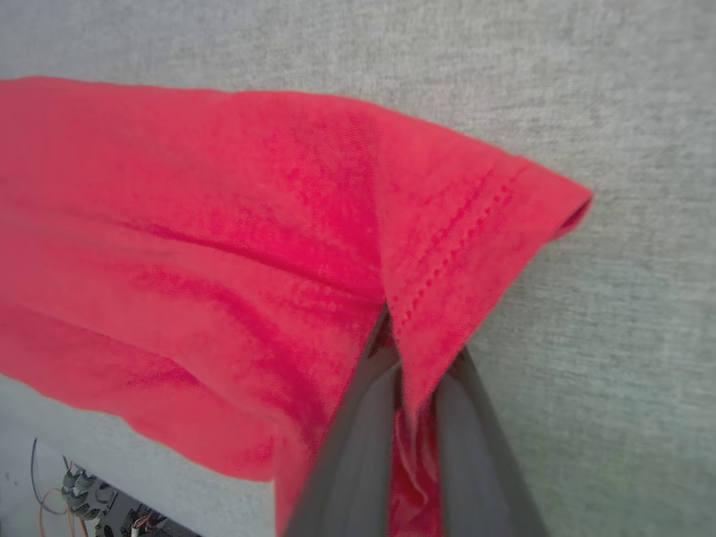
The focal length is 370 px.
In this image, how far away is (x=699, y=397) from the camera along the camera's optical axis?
0.08 m

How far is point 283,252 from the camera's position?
113 mm

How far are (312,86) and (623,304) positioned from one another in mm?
100

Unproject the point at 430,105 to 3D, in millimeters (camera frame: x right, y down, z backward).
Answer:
(20, -44, -97)

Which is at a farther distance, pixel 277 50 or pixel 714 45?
pixel 277 50

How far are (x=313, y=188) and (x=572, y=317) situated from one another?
0.249ft

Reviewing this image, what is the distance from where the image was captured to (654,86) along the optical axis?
7.2 centimetres

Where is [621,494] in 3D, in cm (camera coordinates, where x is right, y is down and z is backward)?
(6.8, 5.9, -8.6)

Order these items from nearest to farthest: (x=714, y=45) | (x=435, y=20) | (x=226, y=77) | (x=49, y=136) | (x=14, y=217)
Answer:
1. (x=714, y=45)
2. (x=435, y=20)
3. (x=226, y=77)
4. (x=49, y=136)
5. (x=14, y=217)

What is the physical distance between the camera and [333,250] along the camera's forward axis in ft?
0.34

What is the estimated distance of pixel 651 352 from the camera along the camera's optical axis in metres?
0.08

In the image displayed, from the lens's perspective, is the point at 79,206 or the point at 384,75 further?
the point at 79,206

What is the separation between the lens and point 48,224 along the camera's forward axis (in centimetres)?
16.6

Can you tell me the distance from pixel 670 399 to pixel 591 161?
2.38 inches

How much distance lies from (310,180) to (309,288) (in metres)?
0.03

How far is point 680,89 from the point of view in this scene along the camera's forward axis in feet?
0.23

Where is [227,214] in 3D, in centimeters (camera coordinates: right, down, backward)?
(-4.0, -1.7, -11.8)

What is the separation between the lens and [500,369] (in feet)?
0.32

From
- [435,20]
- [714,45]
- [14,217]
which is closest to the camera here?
[714,45]

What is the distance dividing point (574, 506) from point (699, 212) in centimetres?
8.0

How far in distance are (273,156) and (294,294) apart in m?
0.04

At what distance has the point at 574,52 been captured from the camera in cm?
7.9

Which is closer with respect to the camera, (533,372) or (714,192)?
(714,192)
